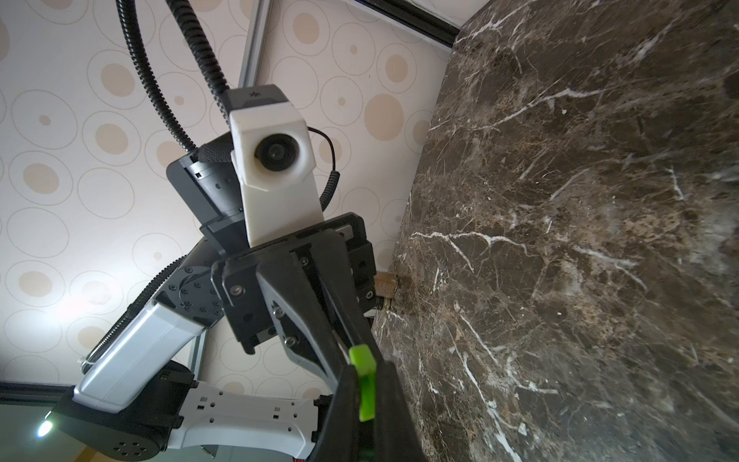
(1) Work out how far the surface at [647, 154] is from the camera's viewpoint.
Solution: 0.200 m
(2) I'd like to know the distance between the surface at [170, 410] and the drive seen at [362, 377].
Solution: 0.408 m
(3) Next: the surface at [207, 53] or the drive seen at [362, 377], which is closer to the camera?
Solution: the drive seen at [362, 377]
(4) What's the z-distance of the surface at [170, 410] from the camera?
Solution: 0.346 m
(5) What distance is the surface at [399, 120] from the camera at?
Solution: 0.665 m
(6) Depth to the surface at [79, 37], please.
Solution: 0.499 m
